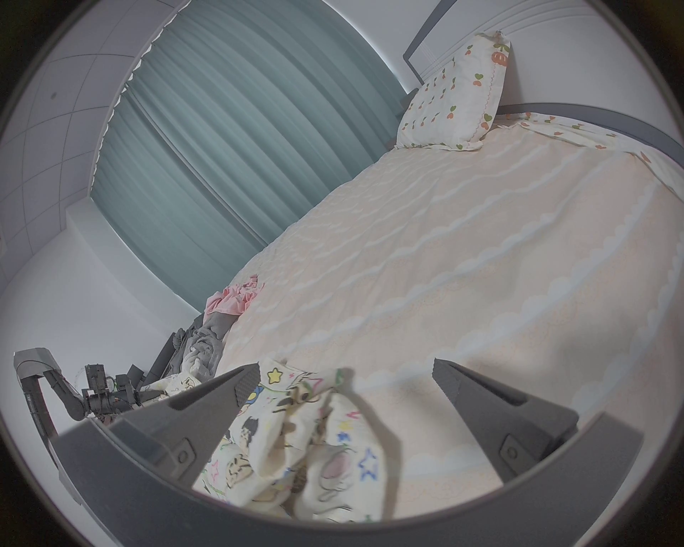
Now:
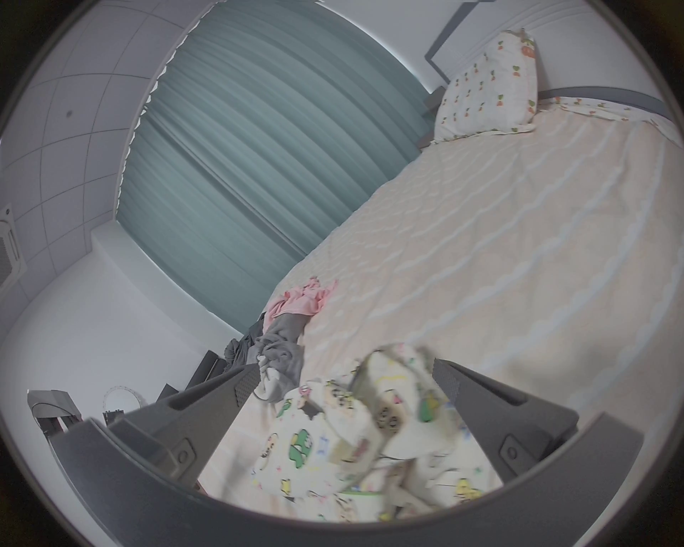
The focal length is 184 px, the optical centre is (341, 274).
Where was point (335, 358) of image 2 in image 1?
[233, 359]
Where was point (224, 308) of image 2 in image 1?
[189, 290]
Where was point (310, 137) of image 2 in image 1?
[278, 129]
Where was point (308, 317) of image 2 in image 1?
[235, 317]
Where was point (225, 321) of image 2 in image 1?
[188, 302]
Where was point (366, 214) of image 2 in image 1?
[314, 216]
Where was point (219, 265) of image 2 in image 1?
[184, 249]
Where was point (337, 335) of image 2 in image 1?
[241, 339]
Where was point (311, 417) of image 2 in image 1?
hidden
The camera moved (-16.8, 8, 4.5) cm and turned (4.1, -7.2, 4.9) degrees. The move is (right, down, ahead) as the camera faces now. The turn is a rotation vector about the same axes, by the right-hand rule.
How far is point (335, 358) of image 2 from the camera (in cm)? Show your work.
Same point in image 1: (233, 359)
Lens distortion: too large to triangulate
Depth ≈ 32.5 cm
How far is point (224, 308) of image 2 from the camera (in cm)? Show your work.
Same point in image 1: (189, 290)
Lens distortion: too large to triangulate
Depth ≈ 211.8 cm
